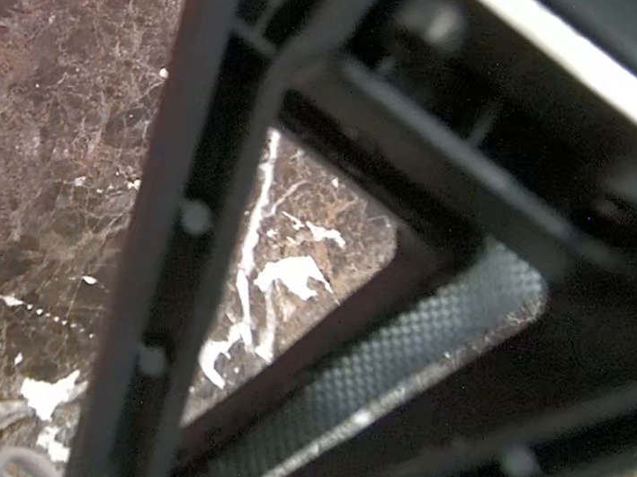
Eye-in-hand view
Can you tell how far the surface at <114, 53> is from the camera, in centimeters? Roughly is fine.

around 23 cm

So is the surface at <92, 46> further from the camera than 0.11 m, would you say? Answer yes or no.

yes

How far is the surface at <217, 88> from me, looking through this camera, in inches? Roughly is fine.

around 2 in

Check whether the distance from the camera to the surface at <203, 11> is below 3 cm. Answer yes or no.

no

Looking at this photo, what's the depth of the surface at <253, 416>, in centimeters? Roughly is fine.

around 9 cm

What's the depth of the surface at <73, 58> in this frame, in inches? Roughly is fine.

around 9 in

